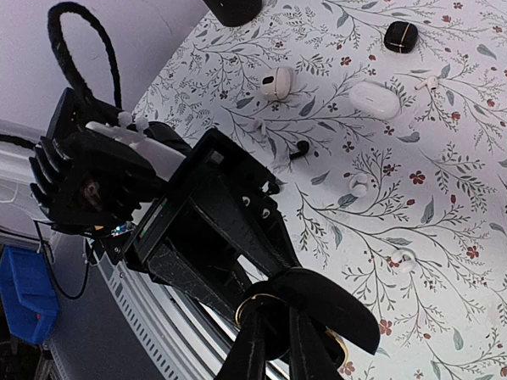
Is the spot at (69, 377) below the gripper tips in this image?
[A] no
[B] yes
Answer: [B]
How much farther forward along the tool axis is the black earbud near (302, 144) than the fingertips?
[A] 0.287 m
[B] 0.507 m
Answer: [A]
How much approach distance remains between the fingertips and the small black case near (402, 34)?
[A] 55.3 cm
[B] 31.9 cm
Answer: [B]
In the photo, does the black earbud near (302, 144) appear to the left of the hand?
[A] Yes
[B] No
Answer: [B]
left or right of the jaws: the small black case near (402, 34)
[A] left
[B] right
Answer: [B]
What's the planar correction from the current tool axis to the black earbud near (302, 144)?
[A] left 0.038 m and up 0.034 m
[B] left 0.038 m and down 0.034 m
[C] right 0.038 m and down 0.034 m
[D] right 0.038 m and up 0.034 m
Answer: [C]
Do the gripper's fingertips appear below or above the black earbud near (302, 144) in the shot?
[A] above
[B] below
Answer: [B]
